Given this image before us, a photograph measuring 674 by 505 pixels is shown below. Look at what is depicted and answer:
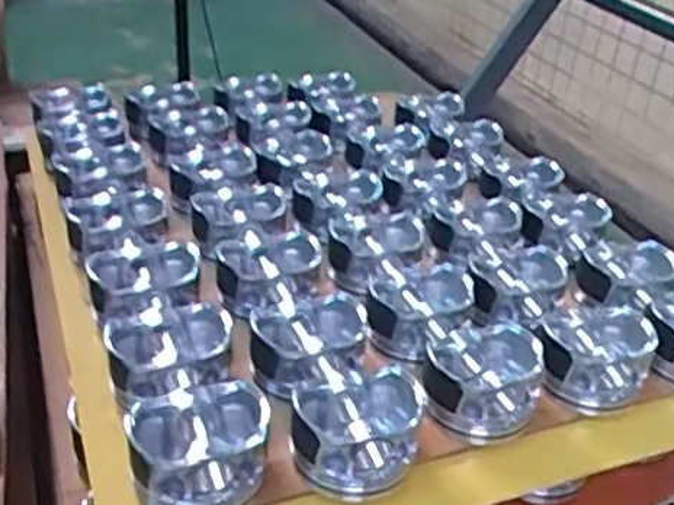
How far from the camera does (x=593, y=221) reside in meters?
0.73

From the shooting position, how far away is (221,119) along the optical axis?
33.10 inches

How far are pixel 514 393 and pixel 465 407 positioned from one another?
3.7 centimetres

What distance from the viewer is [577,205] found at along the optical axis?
0.76 m

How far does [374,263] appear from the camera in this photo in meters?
0.67

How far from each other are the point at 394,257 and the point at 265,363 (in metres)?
0.16

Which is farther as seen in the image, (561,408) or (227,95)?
(227,95)

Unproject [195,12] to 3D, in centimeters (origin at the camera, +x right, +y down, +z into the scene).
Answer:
(-38.6, -65.6, 224.3)

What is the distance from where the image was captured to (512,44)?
43.31 inches

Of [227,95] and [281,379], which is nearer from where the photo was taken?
[281,379]

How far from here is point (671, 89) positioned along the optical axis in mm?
2374

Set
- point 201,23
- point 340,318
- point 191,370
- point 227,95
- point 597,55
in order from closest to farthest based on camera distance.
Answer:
1. point 191,370
2. point 340,318
3. point 227,95
4. point 201,23
5. point 597,55

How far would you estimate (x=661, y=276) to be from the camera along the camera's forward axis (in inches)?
26.14

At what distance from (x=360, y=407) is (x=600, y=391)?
0.18 m

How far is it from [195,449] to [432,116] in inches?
21.84

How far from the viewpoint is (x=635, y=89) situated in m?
2.48

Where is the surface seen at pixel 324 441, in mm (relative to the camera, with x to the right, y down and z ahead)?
(-7, 113, 485)

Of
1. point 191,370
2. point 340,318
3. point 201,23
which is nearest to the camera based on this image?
point 191,370

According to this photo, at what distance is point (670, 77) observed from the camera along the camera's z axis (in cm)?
235.5

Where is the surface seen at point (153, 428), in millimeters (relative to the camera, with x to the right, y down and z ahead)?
(-111, 107, 499)

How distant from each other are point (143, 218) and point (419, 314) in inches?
9.69

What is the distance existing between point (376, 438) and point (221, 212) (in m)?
0.30

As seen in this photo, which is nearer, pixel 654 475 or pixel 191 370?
pixel 191 370
